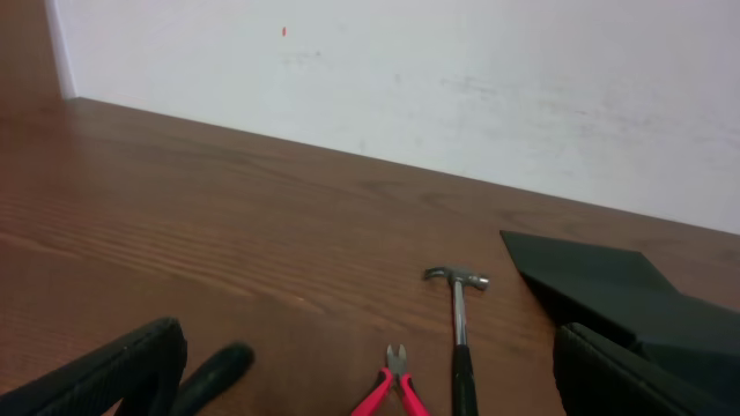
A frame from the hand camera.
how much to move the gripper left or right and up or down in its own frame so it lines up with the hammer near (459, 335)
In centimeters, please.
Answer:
7.5 centimeters right / 16.6 centimeters down
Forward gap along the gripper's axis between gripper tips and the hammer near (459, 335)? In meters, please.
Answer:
0.169 meters
